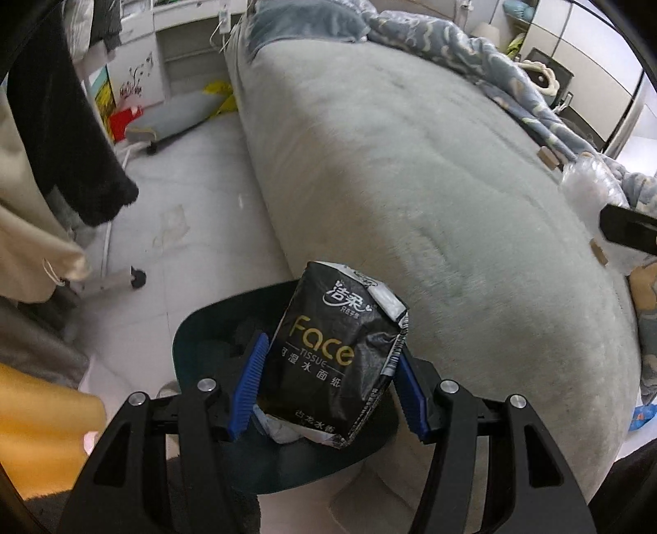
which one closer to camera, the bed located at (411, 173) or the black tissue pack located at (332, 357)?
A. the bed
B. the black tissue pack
B
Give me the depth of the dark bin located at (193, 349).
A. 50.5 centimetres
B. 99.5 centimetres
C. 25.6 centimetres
C
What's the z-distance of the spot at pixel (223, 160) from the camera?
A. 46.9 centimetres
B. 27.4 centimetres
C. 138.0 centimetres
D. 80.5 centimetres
D
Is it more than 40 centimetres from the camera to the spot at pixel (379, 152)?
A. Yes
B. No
B
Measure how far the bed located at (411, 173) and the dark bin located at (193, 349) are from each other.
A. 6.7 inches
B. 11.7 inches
B
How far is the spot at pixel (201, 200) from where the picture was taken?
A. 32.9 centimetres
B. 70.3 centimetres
B
